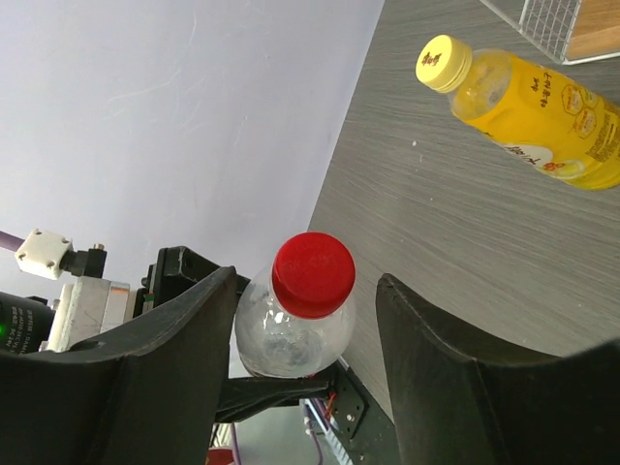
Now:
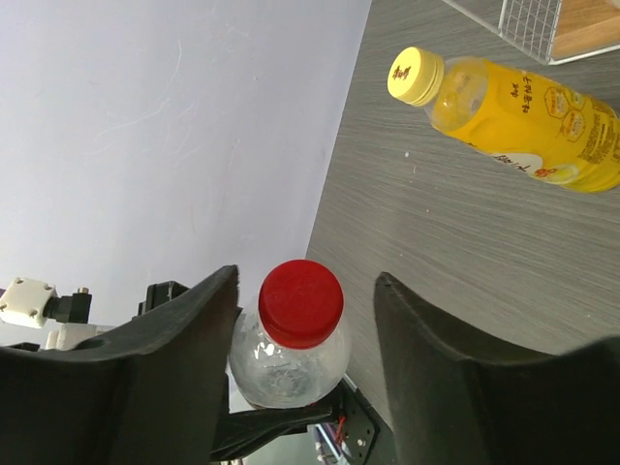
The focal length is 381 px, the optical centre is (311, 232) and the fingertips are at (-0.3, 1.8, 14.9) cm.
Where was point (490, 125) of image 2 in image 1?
[509, 116]
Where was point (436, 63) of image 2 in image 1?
[465, 52]
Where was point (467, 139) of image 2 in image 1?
[485, 128]
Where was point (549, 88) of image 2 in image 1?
[567, 85]
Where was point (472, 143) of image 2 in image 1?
[489, 133]
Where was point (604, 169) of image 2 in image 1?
[608, 167]
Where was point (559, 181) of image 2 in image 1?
[565, 176]
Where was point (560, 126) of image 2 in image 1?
[573, 122]
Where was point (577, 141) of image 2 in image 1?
[587, 139]
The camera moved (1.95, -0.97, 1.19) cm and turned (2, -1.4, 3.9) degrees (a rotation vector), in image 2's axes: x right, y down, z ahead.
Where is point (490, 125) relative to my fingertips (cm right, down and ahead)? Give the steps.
In image 1: (509, 116)
Lens distortion: small
With the camera's turn undone = (509, 116) rotated by (-2, 1.4, -3.9) degrees = (511, 116)
Shift in x = 511 - 490 = 21 px
Pixels from centre = 511 - 311 = 200 px
Depth = (focal length * move right - pixels from centre * move ahead) / shift = (381 * 1.95 - 200 * 1.19) / 21 = (742.95 - 238) / 21 = 504.95 / 21 = 24.0 cm
Right of the camera = (x - centre x) * depth / focal length = (490 - 311) * 24.0 / 381 = 11.3 cm
Down from the camera = (y - centre y) * depth / focal length = (125 - 232) * 24.0 / 381 = -6.7 cm
From the fingertips = (right, down, depth) - fingertips = (11.3, -6.7, 24.0) - (-0.3, 1.8, 14.9) = (11.6, -8.5, 9.1) cm
Between the fingers? no
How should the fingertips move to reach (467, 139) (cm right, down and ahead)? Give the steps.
In image 1: (485, 128)
Lens distortion: small
With the camera's turn undone = (485, 128) rotated by (-2, 1.4, -3.9) degrees = (488, 129)
Shift in x = 488 - 467 = 21 px
Pixels from centre = 488 - 311 = 177 px
Depth = (focal length * move right - pixels from centre * move ahead) / shift = (381 * 1.95 - 177 * 1.19) / 21 = (742.95 - 210.63) / 21 = 532.32 / 21 = 25.3 cm
Right of the camera = (x - centre x) * depth / focal length = (467 - 311) * 25.3 / 381 = 10.4 cm
Down from the camera = (y - centre y) * depth / focal length = (139 - 232) * 25.3 / 381 = -6.2 cm
From the fingertips = (right, down, depth) - fingertips = (10.4, -6.2, 25.3) - (-0.3, 1.8, 14.9) = (10.7, -8.0, 10.4) cm
Between the fingers? no
